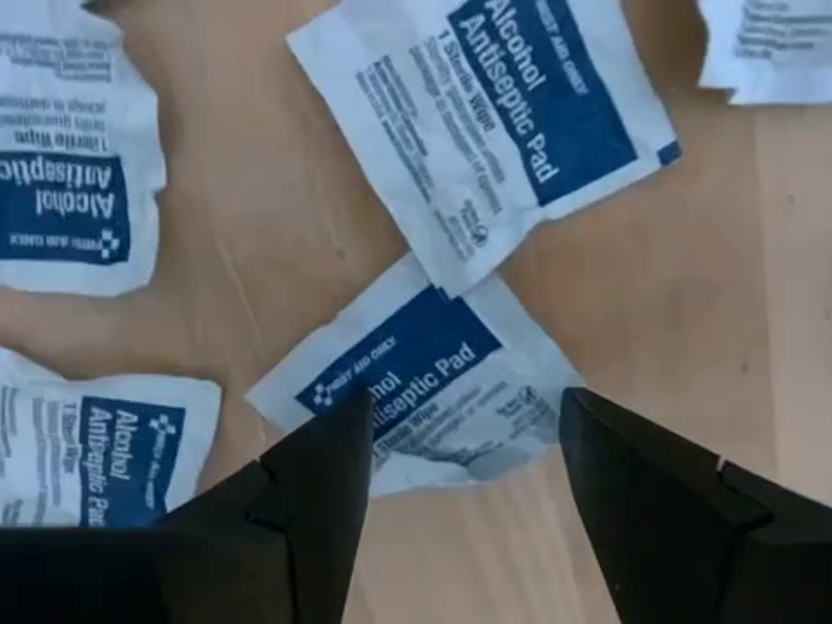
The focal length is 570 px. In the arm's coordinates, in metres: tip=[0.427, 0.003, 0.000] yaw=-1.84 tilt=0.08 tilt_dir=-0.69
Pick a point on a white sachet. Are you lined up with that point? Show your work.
White sachet: pixel (463, 371)
Where the gripper would land: (462, 408)
Gap right in the picture: about 0.000 m
Gap up in the picture: about 0.007 m
Picture right, in the arm's axes = (cos(yaw), sin(yaw)) = (cos(-1.84), sin(-1.84)) = (-0.266, -0.964)
Picture up, in the arm's axes = (-sin(yaw), cos(yaw)) = (0.964, -0.266)
Move = gap right * picture right + gap up * picture up = 0.000 * (-0.266, -0.964) + 0.007 * (0.964, -0.266) = (0.007, -0.002) m
Target = tip + move = (0.427, 0.003) + (0.007, -0.002) = (0.434, 0.001) m
Length of the move = sqrt(0.007^2 + (-0.002)^2) = 0.007 m
Lined up (within 0.02 m)? 0.007 < 0.02, so yes
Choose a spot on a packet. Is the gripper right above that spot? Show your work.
Packet: pixel (66, 453)
Where the gripper would land: (462, 408)
Gap right in the picture: about -0.077 m
Gap up in the picture: about -0.008 m
Picture right, in the arm's axes = (cos(yaw), sin(yaw)) = (cos(-1.84), sin(-1.84)) = (-0.266, -0.964)
Picture up, in the arm's axes = (-sin(yaw), cos(yaw)) = (0.964, -0.266)
Move = gap right * picture right + gap up * picture up = -0.077 * (-0.266, -0.964) + (-0.008) * (0.964, -0.266) = (0.013, 0.076) m
Target = tip + move = (0.427, 0.003) + (0.013, 0.076) = (0.440, 0.079) m
Length of the move = sqrt(0.013^2 + 0.076^2) = 0.077 m
Lined up (within 0.02 m)? 0.077 >= 0.02, so no
